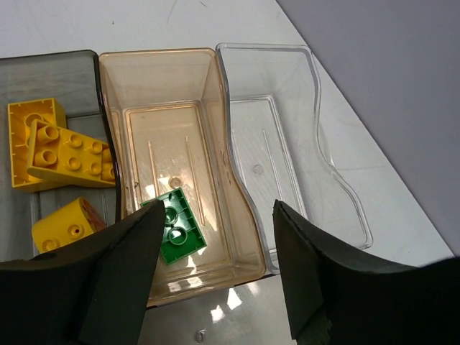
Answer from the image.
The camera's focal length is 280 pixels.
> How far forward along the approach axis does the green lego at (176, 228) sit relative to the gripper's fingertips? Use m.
0.018 meters
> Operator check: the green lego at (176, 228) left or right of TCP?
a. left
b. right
a. left
